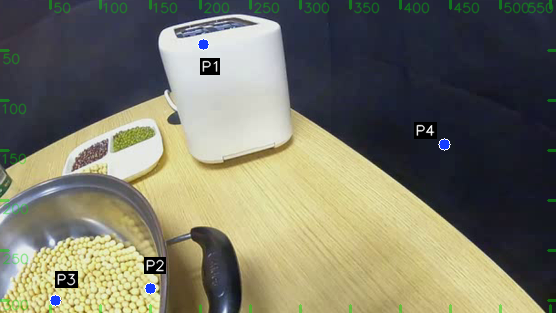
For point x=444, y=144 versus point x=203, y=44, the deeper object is point x=444, y=144.
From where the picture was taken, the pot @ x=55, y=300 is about sixteen centimetres away.
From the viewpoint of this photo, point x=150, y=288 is eighteen centimetres away.
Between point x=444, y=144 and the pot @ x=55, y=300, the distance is seventy-three centimetres.
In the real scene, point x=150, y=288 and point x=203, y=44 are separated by twenty-three centimetres, point to point.
